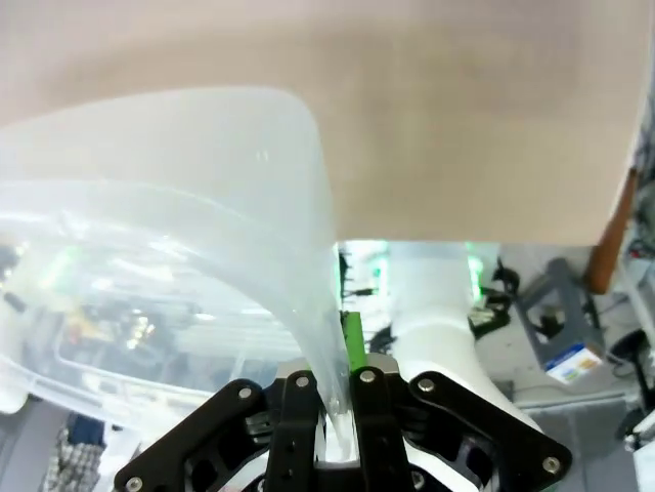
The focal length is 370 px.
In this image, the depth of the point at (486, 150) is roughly 0.324 metres.
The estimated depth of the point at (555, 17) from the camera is 0.228 metres.
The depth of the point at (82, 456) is 1.599 metres.
